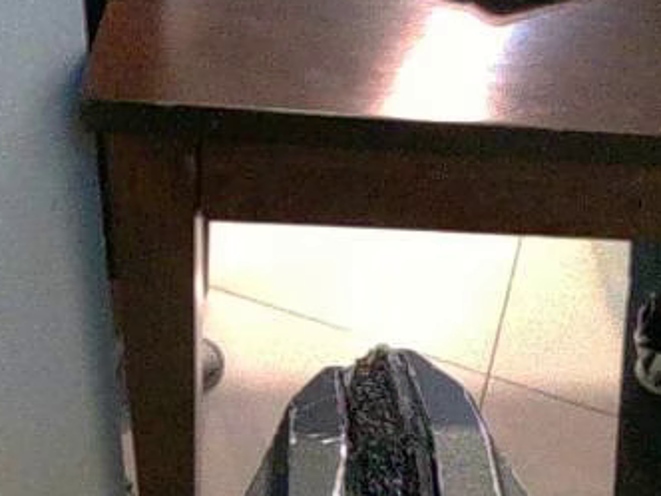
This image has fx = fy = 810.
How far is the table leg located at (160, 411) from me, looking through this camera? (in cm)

About 56.7 cm.

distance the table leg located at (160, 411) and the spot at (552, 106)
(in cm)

About 33.5 cm, straight-line.

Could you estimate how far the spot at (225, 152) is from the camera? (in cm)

Roughly 42.2 cm.

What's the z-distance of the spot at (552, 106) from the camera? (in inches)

16.4 in from the camera.

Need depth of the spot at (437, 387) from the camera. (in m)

The camera is 0.093 m from the spot at (437, 387).

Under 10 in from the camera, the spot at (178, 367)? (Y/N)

N

